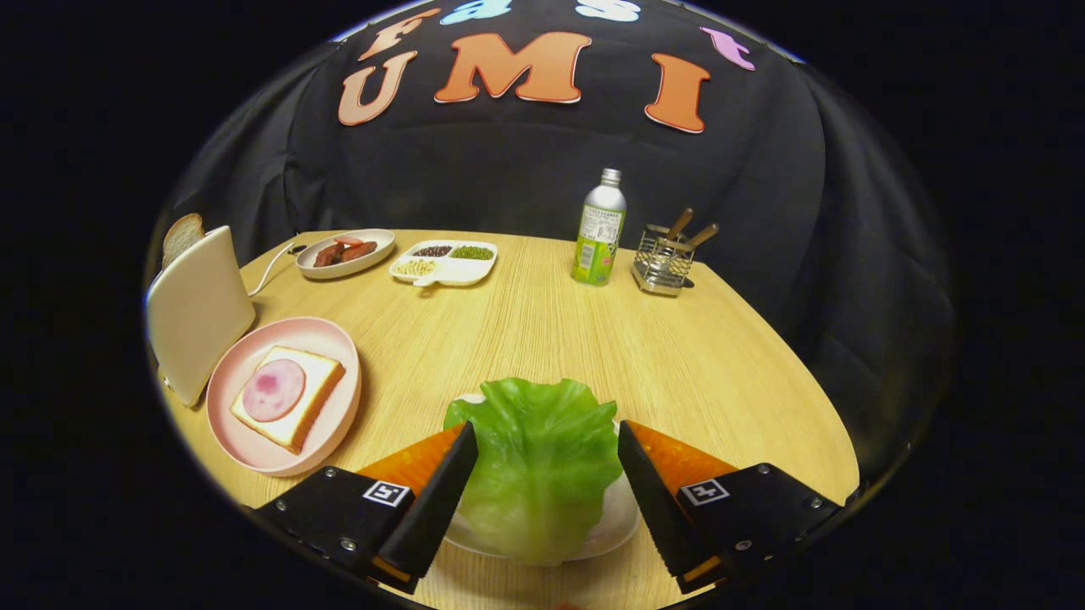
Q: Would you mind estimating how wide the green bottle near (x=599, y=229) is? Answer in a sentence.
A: The estimated width of the green bottle near (x=599, y=229) is 6cm.
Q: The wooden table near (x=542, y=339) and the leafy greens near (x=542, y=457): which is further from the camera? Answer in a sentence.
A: Looking at the wooden table near (x=542, y=339) and the leafy greens near (x=542, y=457), the one further back is the wooden table.
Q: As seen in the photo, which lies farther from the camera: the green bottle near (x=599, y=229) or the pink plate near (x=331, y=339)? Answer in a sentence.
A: Between the pink plate near (x=331, y=339) and the green bottle near (x=599, y=229), the one that lies farther from the camera is the green bottle.
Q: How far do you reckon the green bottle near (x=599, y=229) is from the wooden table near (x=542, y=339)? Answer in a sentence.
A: Between the green bottle near (x=599, y=229) and the wooden table near (x=542, y=339), the distance is 20cm.
